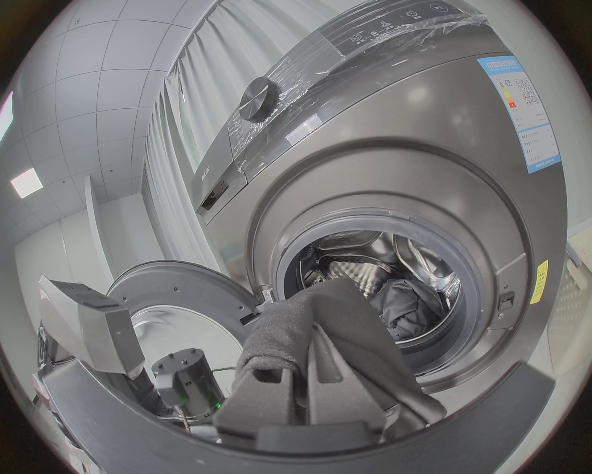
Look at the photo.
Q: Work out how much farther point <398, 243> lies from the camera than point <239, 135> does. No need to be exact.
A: About 185 mm.
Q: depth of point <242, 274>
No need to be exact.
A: About 337 mm.
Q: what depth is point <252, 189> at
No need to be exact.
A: About 226 mm.
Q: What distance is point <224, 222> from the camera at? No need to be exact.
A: About 304 mm.
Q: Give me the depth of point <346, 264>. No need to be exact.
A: About 532 mm.
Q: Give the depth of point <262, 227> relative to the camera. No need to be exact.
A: About 253 mm.
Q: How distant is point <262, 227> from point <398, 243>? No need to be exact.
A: About 356 mm.
